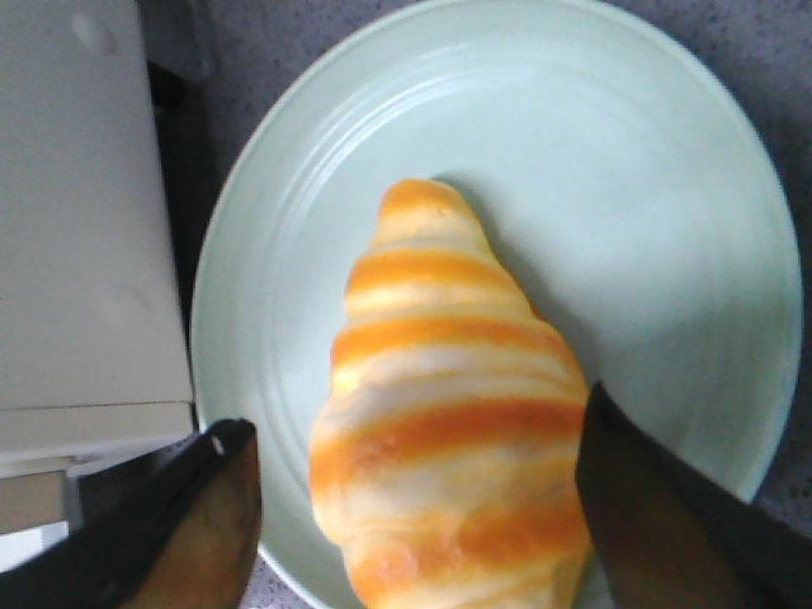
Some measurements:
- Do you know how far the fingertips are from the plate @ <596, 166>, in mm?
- My estimate: 114 mm.
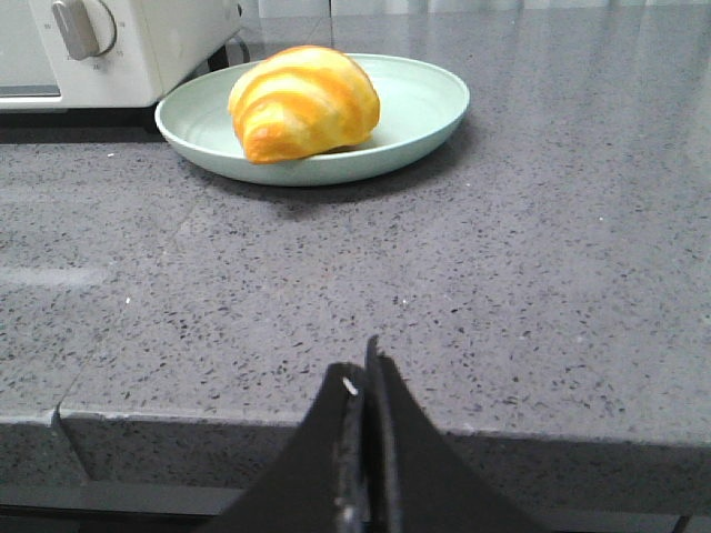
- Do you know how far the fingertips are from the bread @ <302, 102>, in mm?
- My estimate: 182 mm.
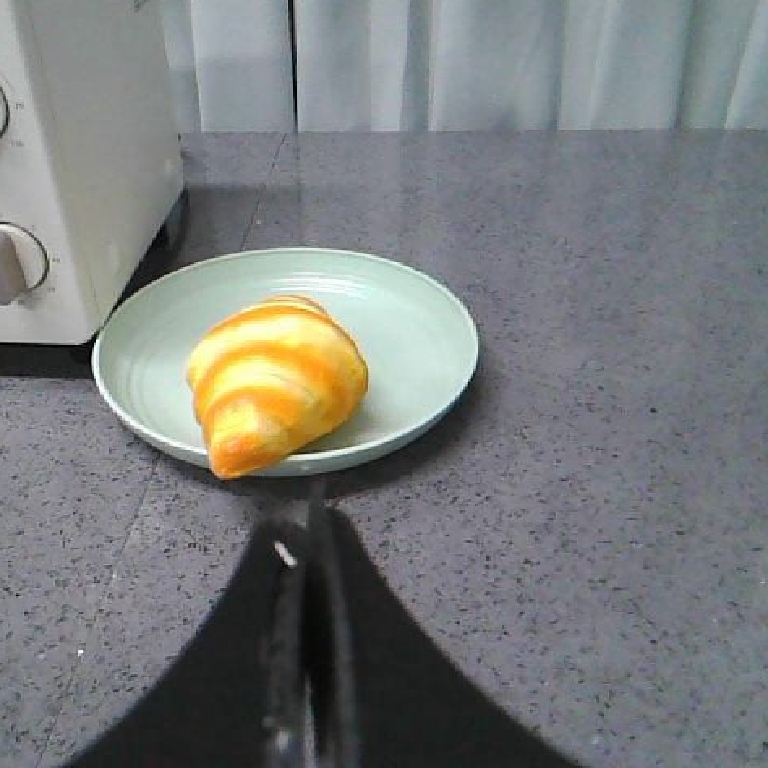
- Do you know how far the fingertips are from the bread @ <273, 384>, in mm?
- My estimate: 210 mm.
